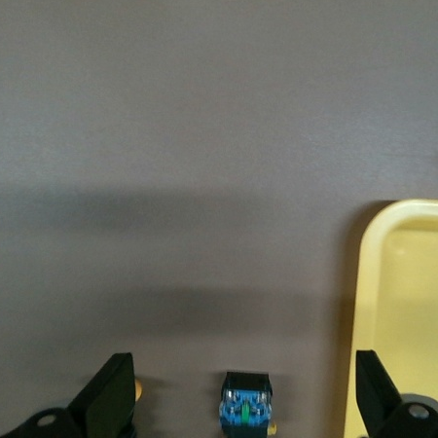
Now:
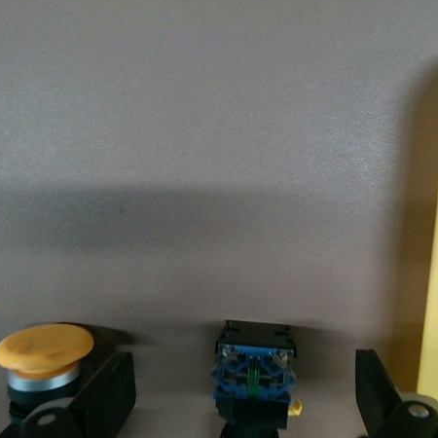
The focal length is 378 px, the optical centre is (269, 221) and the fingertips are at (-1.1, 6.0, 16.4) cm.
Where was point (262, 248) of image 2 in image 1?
[248, 325]
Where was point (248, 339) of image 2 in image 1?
[242, 385]
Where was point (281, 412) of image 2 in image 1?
[262, 433]
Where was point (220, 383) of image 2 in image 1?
[224, 414]
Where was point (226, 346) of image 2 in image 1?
[228, 390]
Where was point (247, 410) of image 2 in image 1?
[242, 432]
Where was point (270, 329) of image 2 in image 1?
[255, 378]
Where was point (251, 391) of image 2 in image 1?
[244, 420]
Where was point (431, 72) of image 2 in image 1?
[357, 214]
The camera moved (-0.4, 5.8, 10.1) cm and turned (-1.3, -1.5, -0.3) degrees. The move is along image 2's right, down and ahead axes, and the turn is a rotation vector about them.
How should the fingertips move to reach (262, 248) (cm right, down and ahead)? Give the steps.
Same point in image 1: (248, 325)
Lens distortion: small
With the camera's turn undone = (248, 325) rotated by (1.3, 1.5, 0.3) degrees = (257, 316)
Disparity in y = 316 - 248 = 68 px
Pixels from centre = 316 - 221 = 95 px
Depth = (focal length * move down - pixels from centre * move ahead) / disparity = (378 * 5.8 - 95 * 10.1) / 68 = (2192.4 - 959.5) / 68 = 1232.9 / 68 = 18.1 cm
Right of the camera = (x - centre x) * depth / focal length = (262 - 269) * 18.1 / 378 = -0.3 cm
Down from the camera = (y - centre y) * depth / focal length = (248 - 221) * 18.1 / 378 = 1.3 cm
From the fingertips = (right, down, depth) - fingertips = (-0.3, 1.3, 18.1) - (-1.1, 6.0, 16.4) = (0.8, -4.7, 1.7) cm
Would the fingertips close on that exact spot? no
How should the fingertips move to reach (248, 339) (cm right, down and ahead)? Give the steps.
Same point in image 1: (242, 385)
Lens distortion: small
With the camera's turn undone = (242, 385) rotated by (1.3, 1.5, 0.3) degrees = (251, 375)
Disparity in y = 375 - 339 = 36 px
Pixels from centre = 375 - 221 = 154 px
Depth = (focal length * move down - pixels from centre * move ahead) / disparity = (378 * 5.8 - 154 * 10.1) / 36 = (2192.4 - 1555.4) / 36 = 637 / 36 = 17.7 cm
Right of the camera = (x - centre x) * depth / focal length = (248 - 269) * 17.7 / 378 = -1.0 cm
Down from the camera = (y - centre y) * depth / focal length = (339 - 221) * 17.7 / 378 = 5.5 cm
From the fingertips = (right, down, depth) - fingertips = (-1.0, 5.5, 17.7) - (-1.1, 6.0, 16.4) = (0.1, -0.5, 1.3) cm
Would the fingertips close on that exact spot? maybe
